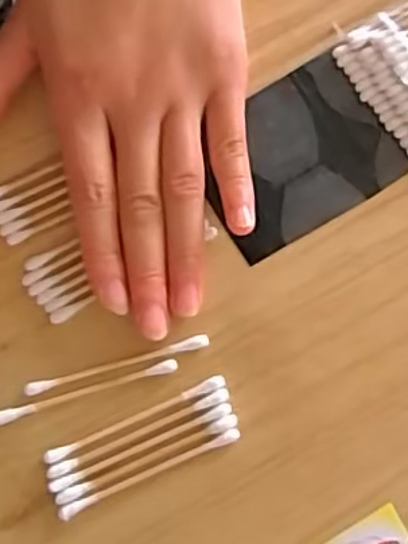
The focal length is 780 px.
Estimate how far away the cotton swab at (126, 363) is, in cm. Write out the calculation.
Endpoints: (22, 392), (208, 339)
Physical size ≈ 7.4 cm
Size in pixels = √((208 − 22)² + (392 − 339)²) = 193 px
Distance from the camera = focal length × physical size ÷ size in pixels = 780 × 7.4 ÷ 193 = 29.9 cm
